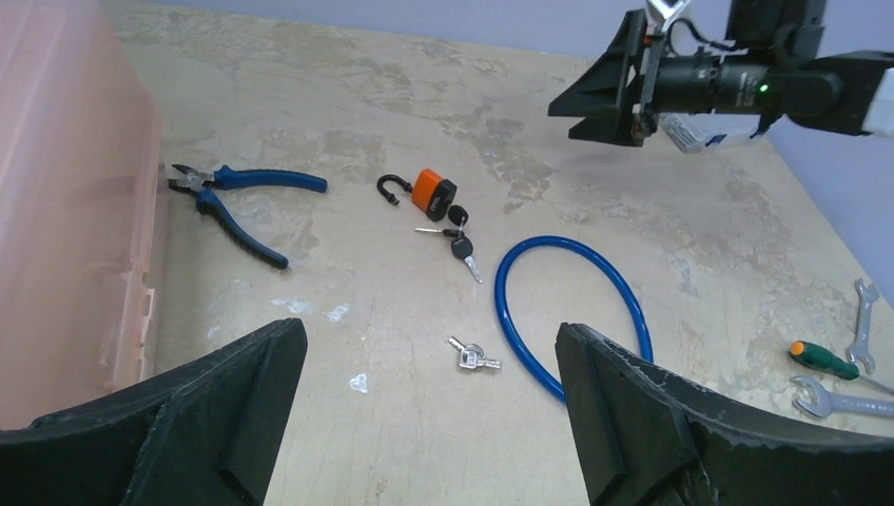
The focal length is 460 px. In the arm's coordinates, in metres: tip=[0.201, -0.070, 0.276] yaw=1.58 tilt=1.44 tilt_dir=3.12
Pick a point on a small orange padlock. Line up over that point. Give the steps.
Small orange padlock: pixel (432, 192)
Spot straight below the gripper: (360, 466)
Error right in the image ≈ 0.043 m
Error up in the image ≈ 0.270 m
Image right, in the arm's axes = (cos(yaw), sin(yaw)) = (cos(1.58), sin(1.58)) = (-0.009, 1.000)
Image up, in the arm's axes = (-sin(yaw), cos(yaw)) = (-1.000, -0.009)
Move = error right * image right + error up * image up = 0.043 * (-0.009, 1.000) + 0.270 * (-1.000, -0.009) = (-0.270, 0.041) m
Goal = tip + move = (0.201, -0.070) + (-0.270, 0.041) = (-0.069, -0.029) m
Length of the move = sqrt((-0.270)^2 + 0.041^2) = 0.273 m
Lined up before moving (within 0.02 m)? 0.273 >= 0.02, so no
